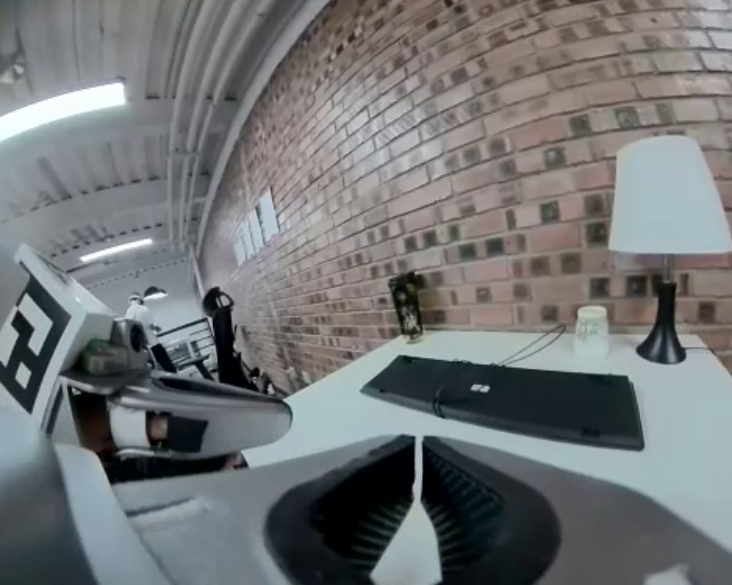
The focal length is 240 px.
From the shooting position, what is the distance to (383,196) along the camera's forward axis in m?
0.78

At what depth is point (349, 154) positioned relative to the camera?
862 mm

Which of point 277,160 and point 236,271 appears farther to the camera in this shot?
point 236,271

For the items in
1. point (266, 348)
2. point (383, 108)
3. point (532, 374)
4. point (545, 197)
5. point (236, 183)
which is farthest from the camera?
point (266, 348)

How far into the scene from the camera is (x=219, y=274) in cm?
339.9

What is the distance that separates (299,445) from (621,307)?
0.69 m

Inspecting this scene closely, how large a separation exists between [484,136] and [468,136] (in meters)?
0.04

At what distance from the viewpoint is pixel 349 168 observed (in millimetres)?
878

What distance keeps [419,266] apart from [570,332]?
1.527 feet

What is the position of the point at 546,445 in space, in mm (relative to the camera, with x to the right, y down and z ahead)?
(198, 172, 183)

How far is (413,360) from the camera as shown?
463mm

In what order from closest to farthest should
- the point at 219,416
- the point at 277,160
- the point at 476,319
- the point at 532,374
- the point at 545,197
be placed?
the point at 219,416
the point at 532,374
the point at 545,197
the point at 476,319
the point at 277,160

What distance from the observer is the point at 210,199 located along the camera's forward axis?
120.18 inches

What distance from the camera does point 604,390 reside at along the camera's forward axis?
0.19m

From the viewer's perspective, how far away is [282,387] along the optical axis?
2.24 metres

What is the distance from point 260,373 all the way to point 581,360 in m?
2.98

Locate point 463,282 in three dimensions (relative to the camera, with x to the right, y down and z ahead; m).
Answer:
(0.270, -0.032, 0.621)

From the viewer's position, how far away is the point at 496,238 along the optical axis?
528 mm

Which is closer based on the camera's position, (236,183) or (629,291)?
(629,291)

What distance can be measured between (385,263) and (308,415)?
565 millimetres

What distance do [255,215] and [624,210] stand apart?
1.95 metres

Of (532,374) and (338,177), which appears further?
(338,177)

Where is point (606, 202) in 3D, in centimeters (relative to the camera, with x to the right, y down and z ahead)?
(47.6, -20.6, 32.2)
